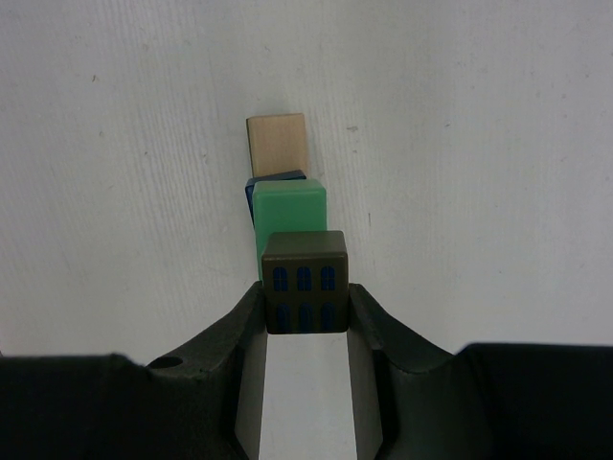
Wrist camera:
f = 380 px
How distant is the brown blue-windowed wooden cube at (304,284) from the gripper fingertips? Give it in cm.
2.2 centimeters

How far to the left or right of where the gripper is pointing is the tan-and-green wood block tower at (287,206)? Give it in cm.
left by 0.9 centimeters

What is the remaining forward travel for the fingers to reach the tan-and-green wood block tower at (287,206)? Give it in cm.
2.4 centimeters

